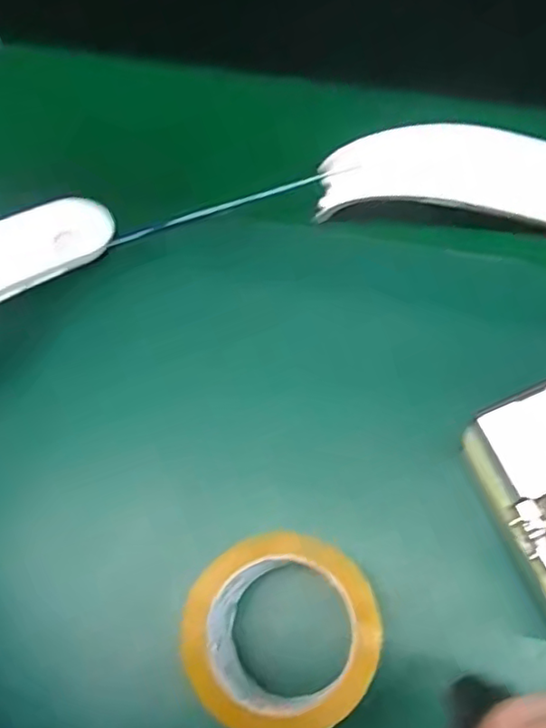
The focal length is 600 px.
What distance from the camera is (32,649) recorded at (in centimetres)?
39.5

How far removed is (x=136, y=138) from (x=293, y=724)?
47.9 cm

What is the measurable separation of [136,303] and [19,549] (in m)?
0.19

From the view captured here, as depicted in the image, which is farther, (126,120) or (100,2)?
(100,2)

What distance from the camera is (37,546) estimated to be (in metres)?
0.43

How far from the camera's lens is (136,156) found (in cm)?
56.6

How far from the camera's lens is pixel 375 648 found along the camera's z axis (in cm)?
29.1

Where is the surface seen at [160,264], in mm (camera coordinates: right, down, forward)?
(-78, -68, 458)

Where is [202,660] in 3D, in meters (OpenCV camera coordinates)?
(-0.036, 0.154, 0.298)

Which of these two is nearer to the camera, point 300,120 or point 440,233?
point 440,233

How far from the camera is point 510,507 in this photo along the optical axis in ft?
0.96

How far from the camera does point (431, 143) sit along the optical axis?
0.41 m

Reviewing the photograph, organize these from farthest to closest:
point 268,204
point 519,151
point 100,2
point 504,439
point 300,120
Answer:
point 100,2 > point 300,120 > point 268,204 > point 519,151 > point 504,439

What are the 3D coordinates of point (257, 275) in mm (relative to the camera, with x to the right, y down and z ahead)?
(-9, -61, 450)

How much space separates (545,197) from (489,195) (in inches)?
1.44

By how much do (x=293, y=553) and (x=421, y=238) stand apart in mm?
236

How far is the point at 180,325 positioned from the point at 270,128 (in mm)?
198

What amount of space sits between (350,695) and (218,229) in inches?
12.67

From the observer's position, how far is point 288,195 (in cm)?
44.0

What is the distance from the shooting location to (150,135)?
56.0cm

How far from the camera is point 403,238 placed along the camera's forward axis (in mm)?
424

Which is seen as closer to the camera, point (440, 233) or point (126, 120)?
point (440, 233)

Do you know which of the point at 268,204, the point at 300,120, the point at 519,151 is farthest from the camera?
the point at 300,120
